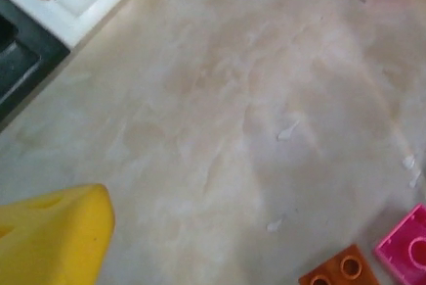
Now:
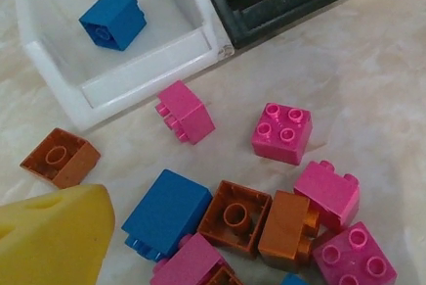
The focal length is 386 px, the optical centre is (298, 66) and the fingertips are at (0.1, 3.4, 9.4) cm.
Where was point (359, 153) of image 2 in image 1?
out of view
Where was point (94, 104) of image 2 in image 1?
out of view
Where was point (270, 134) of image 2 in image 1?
out of view
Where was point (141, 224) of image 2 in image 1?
out of view
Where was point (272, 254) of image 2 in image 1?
out of view
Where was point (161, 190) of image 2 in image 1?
out of view
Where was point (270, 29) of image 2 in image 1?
out of view
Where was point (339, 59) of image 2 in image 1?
[75, 157]
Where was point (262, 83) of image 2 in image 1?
out of view
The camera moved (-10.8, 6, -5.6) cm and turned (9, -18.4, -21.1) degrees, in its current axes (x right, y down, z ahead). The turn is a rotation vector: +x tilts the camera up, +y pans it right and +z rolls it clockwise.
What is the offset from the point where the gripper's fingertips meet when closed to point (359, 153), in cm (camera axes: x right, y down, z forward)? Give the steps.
Same point in image 1: out of view, so can't triangulate
Depth ≈ 25.4 cm
Right of the camera = (x - centre x) * depth / focal length = (359 - 298) * 25.4 / 386 = 4.0 cm
Down from the camera = (y - centre y) * depth / focal length = (153 - 66) * 25.4 / 386 = 5.7 cm
Offset = (right, down, depth) - fingertips = (4.0, 5.7, 25.4) - (0.1, 3.4, 9.4) = (3.9, 2.3, 16.0) cm
If I closed now, would that point be between the fingertips? no
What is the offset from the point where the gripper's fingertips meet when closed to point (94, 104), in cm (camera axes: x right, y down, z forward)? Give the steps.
Same point in image 1: out of view, so can't triangulate
Depth ≈ 25.9 cm
Right of the camera = (x - centre x) * depth / focal length = (94 - 298) * 25.9 / 386 = -13.7 cm
Down from the camera = (y - centre y) * depth / focal length = (104 - 66) * 25.9 / 386 = 2.5 cm
Offset = (right, down, depth) - fingertips = (-13.7, 2.5, 25.9) - (0.1, 3.4, 9.4) = (-13.8, -0.9, 16.5) cm
If I closed now, would that point be between the fingertips? no
